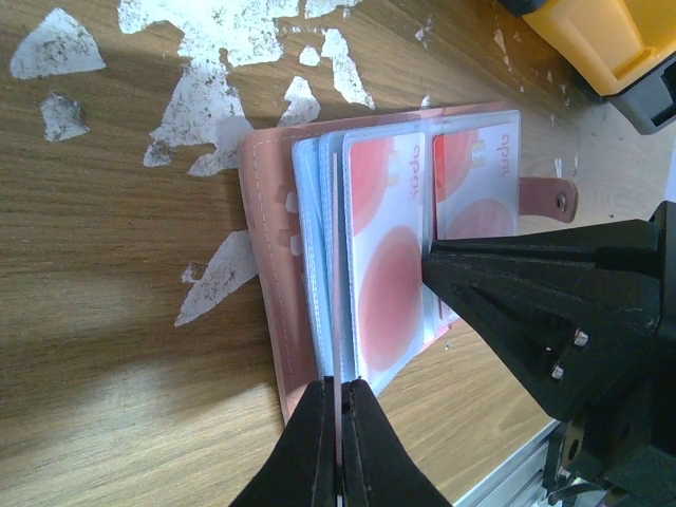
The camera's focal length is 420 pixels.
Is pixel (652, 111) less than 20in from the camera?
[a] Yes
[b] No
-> a
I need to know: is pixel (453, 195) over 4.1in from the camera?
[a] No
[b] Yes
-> b
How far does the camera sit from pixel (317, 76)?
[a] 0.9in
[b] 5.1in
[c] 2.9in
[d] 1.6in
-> b
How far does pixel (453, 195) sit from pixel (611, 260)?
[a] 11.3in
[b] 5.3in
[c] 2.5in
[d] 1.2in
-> c
